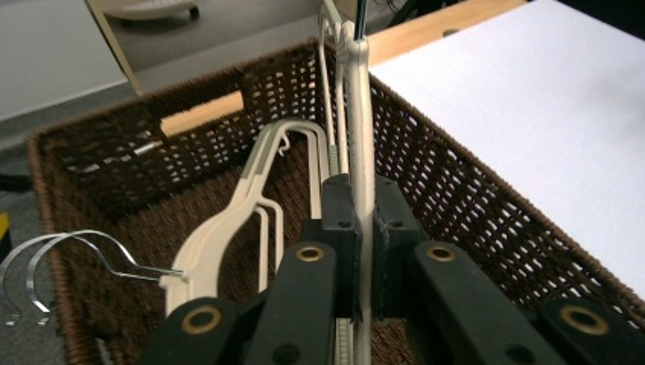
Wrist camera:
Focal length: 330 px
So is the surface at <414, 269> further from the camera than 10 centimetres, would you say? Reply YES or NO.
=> NO
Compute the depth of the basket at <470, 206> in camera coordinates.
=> around 25.6 centimetres
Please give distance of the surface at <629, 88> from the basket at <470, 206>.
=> around 45.3 centimetres
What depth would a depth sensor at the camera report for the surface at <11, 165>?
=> around 111.6 centimetres
